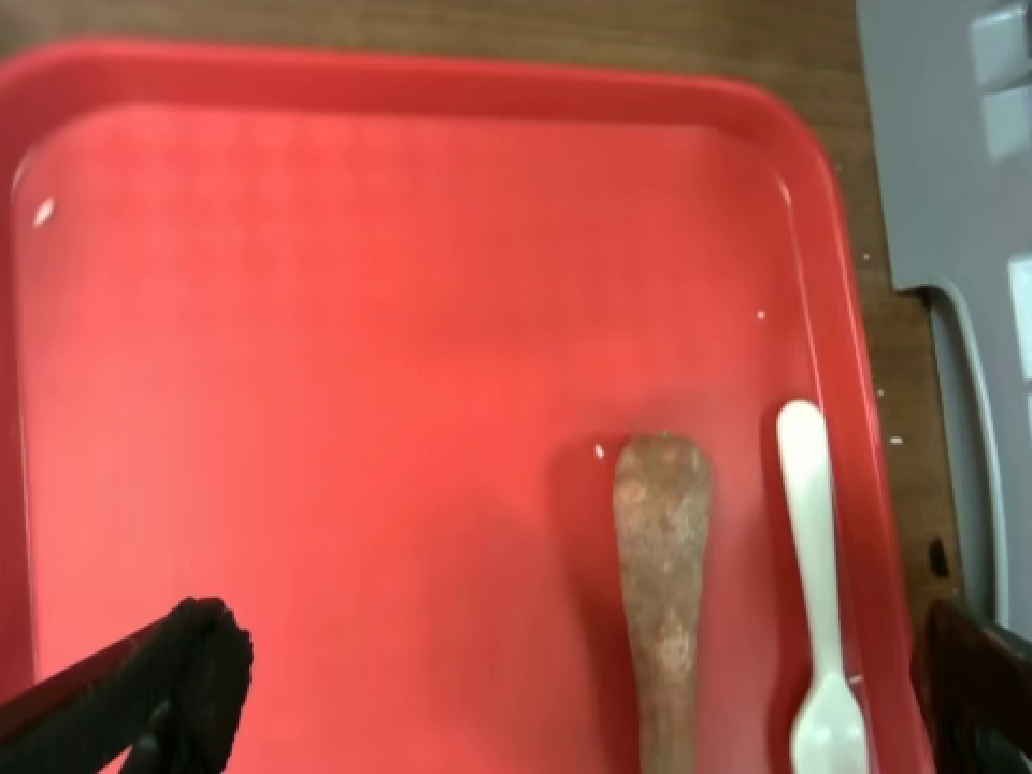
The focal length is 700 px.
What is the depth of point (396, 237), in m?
0.24
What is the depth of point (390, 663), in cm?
21.9
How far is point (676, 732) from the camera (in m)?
0.23
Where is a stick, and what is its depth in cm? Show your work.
Location: (663, 592)
Edge pixels: (624, 604), (701, 604)
Size in pixels = 701 - 624 = 77 px
True size ≈ 2.5 cm
Depth = focal length * true size / size in pixels = 700 * 2.5 / 77 = 22.7 cm
